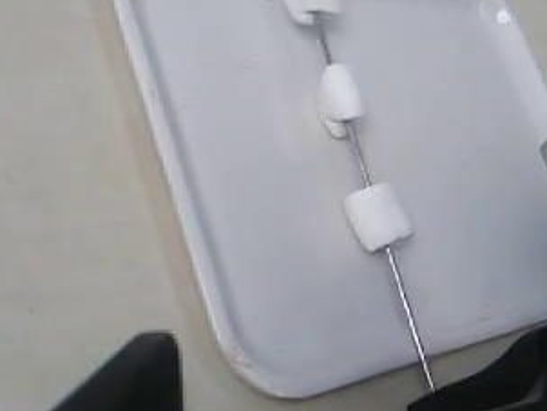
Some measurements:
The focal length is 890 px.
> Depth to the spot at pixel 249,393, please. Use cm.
31.4 centimeters
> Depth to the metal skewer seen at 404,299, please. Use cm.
37.0 centimeters
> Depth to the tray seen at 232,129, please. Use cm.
35.7 centimeters
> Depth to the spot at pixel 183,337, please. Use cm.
30.9 centimeters
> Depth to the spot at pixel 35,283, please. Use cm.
28.9 centimeters
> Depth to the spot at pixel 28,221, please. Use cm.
29.6 centimeters
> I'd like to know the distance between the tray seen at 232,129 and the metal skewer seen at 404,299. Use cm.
10.0 centimeters
